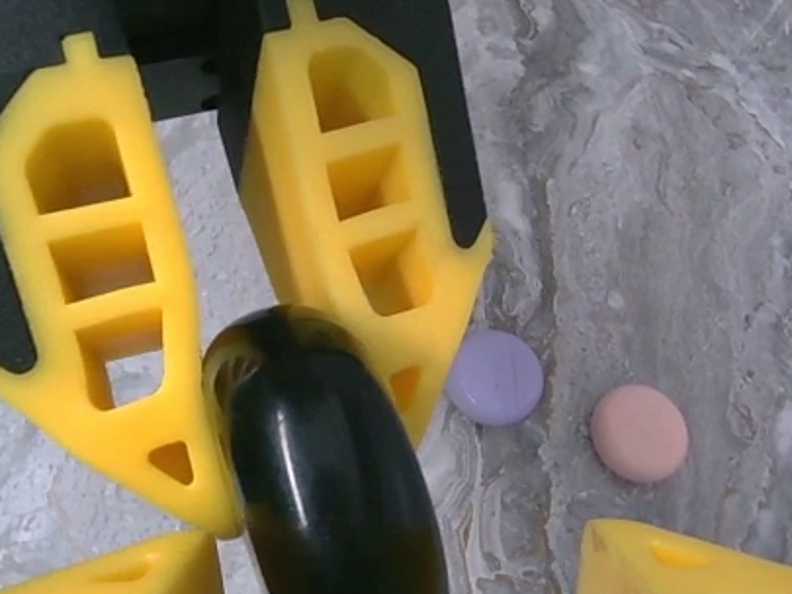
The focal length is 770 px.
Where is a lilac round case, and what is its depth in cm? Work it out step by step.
Position in the image: (491, 378)
Opposite edges: (478, 423), (515, 337)
Apparent span = √((515 − 478)² + (423 − 337)²) = 94 px
Physical span ≈ 4.8 cm
Distance from the camera = focal length × physical span / apparent span = 770 × 4.8 / 94 = 39.3 cm
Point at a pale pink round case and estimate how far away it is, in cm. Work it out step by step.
Position in the image: (638, 432)
Opposite edges: (601, 397), (676, 471)
Apparent span = √((676 − 601)² + (471 − 397)²) = 105 px
Physical span ≈ 5.0 cm
Distance from the camera = focal length × physical span / apparent span = 770 × 5.0 / 105 = 36.7 cm
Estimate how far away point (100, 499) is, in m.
0.338
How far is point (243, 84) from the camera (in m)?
0.115
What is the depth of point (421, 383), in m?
0.105
